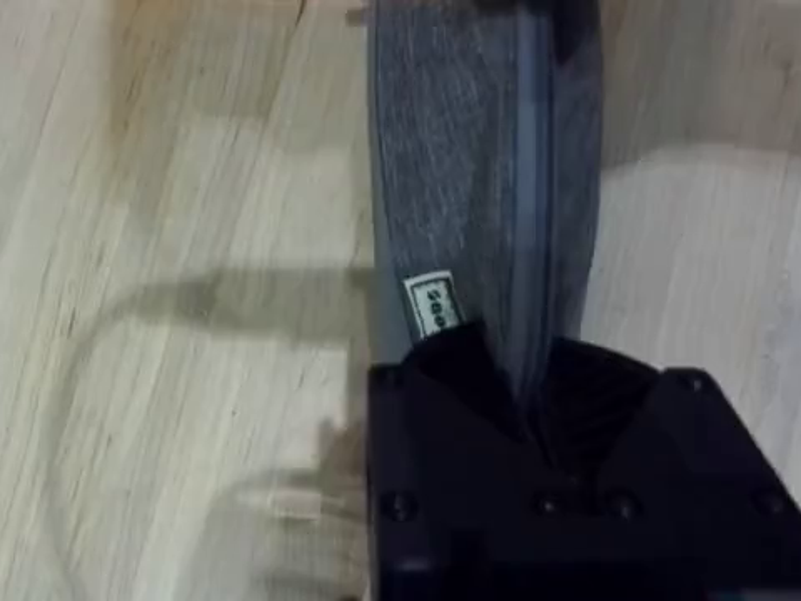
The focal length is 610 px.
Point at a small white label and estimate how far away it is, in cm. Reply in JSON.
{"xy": [429, 289], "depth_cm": 21.6}
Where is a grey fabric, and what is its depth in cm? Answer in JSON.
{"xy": [451, 164], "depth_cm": 20.9}
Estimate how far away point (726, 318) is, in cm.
26.0
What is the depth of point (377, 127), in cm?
22.9
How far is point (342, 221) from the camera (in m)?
0.261
